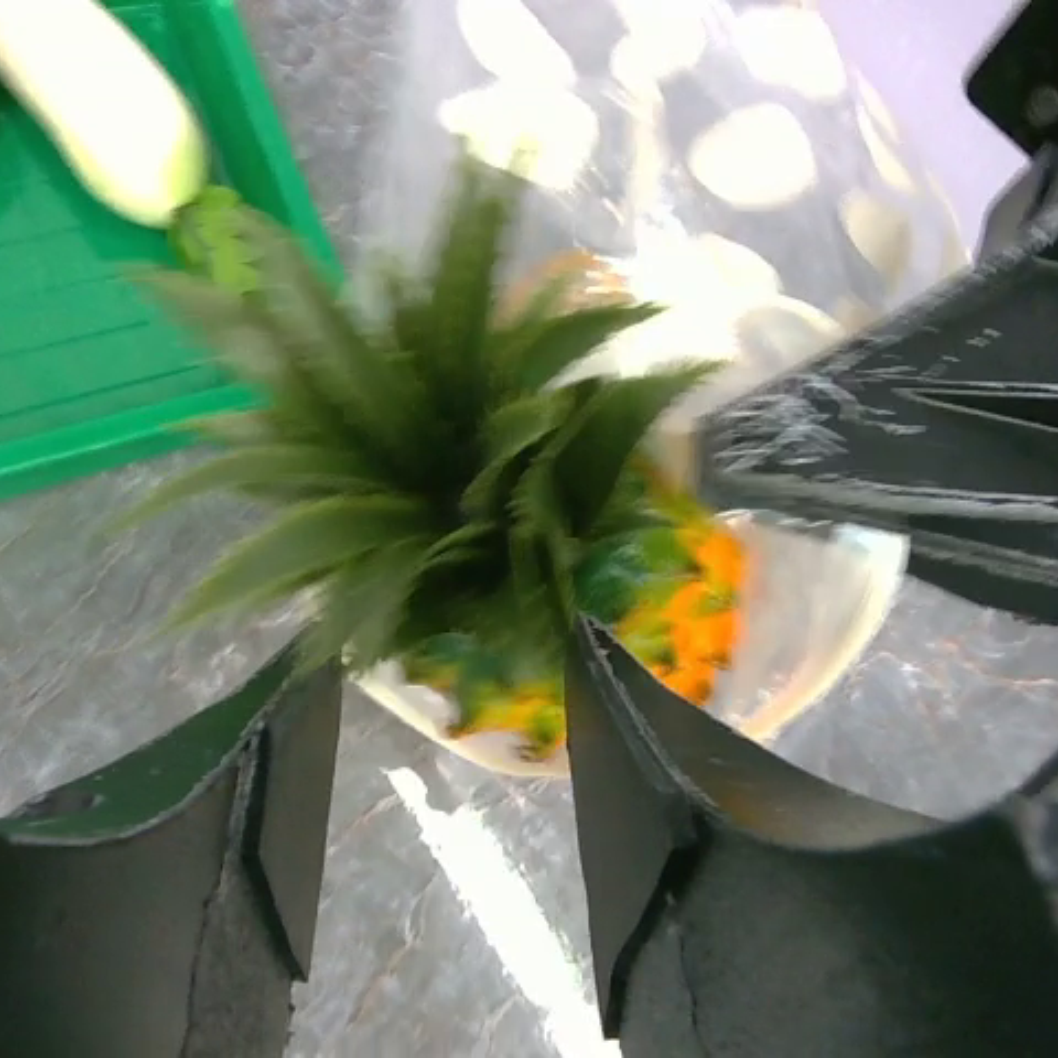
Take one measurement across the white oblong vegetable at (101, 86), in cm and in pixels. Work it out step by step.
Real span: about 5.1 cm
Edges: (46, 130), (146, 51)
Apparent span = sqrt((146 - 46)^2 + (130 - 51)^2) = 127 px
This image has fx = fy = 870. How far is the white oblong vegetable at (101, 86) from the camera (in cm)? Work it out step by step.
Distance = focal length * real span / apparent span = 870 * 5.1 / 127 = 34.9 cm
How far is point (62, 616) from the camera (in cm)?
33.4
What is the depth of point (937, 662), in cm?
42.7
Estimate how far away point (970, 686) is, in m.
0.428
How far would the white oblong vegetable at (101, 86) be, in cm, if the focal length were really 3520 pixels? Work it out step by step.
Distance = focal length * real span / apparent span = 3520 * 5.1 / 127 = 141.4 cm
